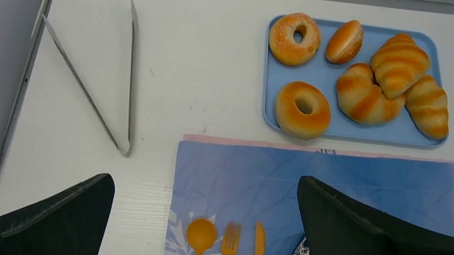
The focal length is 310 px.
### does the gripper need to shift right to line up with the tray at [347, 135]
yes

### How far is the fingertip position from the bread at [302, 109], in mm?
The bread at [302, 109] is 362 mm away.

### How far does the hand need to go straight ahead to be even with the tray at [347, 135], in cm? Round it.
About 24 cm along the axis.

